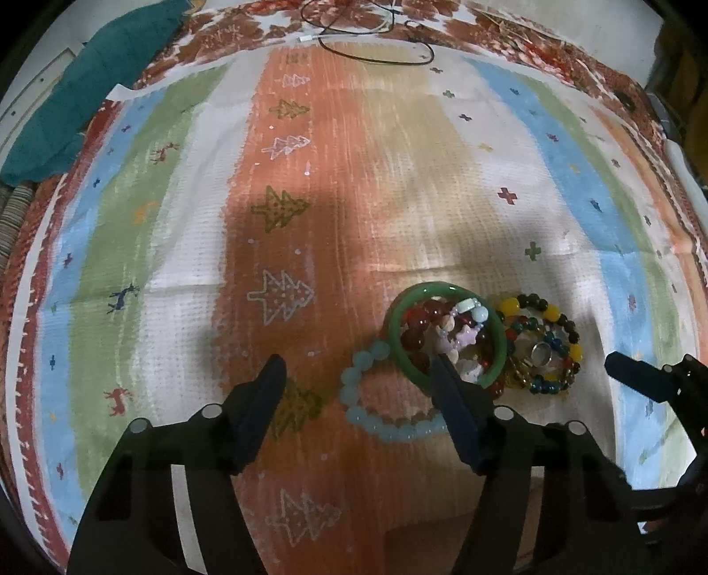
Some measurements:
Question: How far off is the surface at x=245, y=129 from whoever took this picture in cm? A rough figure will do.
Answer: approximately 21 centimetres

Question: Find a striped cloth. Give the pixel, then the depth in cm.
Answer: x=398, y=177, 20 centimetres

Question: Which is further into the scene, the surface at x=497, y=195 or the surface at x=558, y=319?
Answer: the surface at x=497, y=195

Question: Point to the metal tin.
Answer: not in the image

